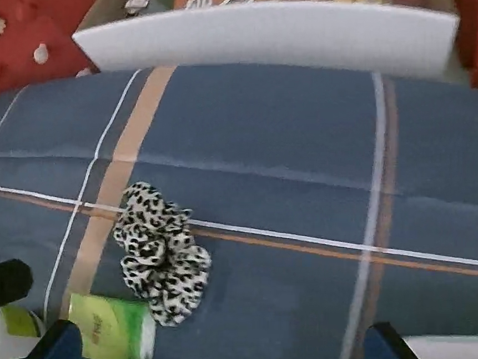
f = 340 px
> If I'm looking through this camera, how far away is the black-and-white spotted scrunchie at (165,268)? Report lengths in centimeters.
22.0 cm.
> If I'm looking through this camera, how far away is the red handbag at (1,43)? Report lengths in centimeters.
36.8 cm.
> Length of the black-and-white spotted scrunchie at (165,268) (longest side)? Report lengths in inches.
3.6 in.
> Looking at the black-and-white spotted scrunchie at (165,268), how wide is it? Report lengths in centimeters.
5.3 cm.
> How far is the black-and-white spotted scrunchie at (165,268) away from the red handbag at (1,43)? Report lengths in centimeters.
42.6 cm.
